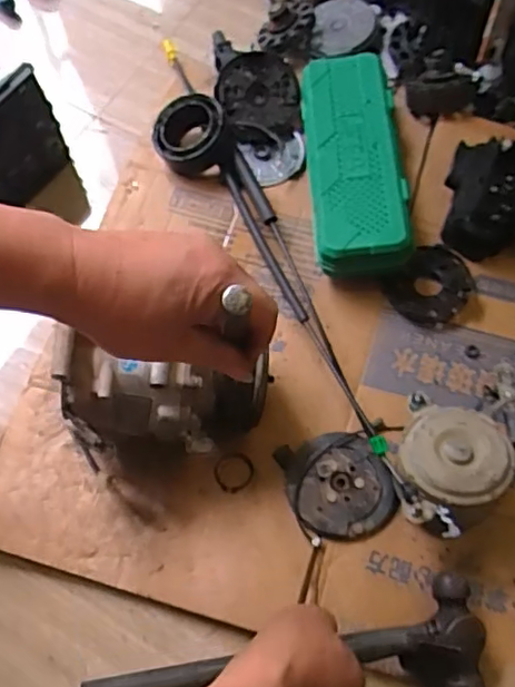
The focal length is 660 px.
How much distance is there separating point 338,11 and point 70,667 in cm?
87.5

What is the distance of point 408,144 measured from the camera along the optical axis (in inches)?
33.40

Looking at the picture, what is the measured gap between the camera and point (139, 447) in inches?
26.02

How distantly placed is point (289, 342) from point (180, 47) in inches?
18.23

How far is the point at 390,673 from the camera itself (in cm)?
56.7

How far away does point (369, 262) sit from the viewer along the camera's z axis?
697mm

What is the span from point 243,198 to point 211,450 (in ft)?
0.995

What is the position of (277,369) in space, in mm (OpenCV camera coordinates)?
(21, 28, 702)

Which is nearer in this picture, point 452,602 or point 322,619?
point 322,619

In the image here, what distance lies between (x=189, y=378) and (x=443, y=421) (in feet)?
0.776

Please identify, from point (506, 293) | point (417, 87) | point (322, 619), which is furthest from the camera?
point (417, 87)

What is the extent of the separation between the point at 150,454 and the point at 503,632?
37.2 centimetres

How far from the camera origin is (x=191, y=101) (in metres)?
0.804

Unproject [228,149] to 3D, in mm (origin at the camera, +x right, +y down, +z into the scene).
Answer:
(-34, -225, 807)

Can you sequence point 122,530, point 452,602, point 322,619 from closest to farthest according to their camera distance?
1. point 322,619
2. point 452,602
3. point 122,530

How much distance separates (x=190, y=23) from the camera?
964 millimetres

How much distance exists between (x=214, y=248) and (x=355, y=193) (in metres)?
0.406

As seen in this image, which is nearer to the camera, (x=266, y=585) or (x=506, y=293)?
(x=266, y=585)

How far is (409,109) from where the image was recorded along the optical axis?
862mm

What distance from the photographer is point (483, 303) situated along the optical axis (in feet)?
2.377

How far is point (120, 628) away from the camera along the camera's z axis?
592 mm

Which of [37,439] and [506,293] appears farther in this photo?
[506,293]

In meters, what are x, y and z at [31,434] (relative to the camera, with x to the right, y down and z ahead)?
(-0.227, 0.093, 0.668)
